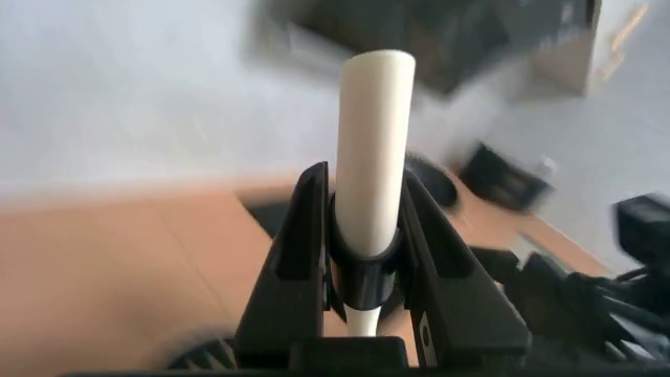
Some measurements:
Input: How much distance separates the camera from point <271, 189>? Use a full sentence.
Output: In camera coordinates, point <271, 189> has a depth of 37.8 inches.
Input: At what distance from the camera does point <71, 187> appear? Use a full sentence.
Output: Point <71, 187> lies at roughly 23.9 inches from the camera.
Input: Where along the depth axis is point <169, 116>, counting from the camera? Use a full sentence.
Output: From the look of it, point <169, 116> is 26.1 inches from the camera.
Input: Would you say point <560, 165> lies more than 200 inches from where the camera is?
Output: no
